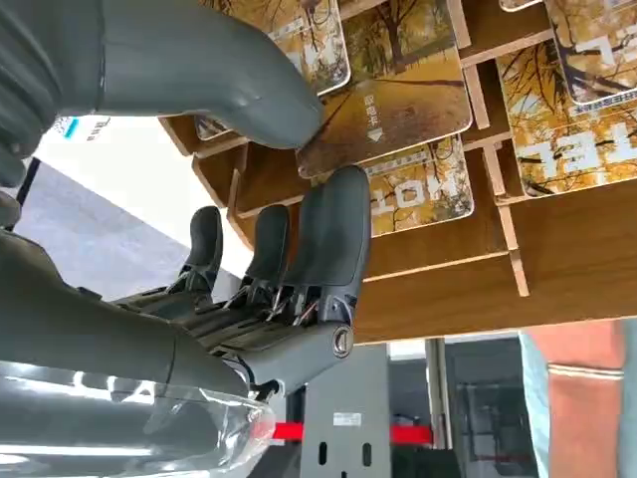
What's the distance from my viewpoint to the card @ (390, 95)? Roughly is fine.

5 inches

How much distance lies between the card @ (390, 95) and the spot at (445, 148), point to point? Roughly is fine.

1 inch

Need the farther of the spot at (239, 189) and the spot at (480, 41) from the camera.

the spot at (239, 189)

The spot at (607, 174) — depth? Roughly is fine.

5 inches

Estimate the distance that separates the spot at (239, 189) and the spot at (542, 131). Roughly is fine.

5 inches

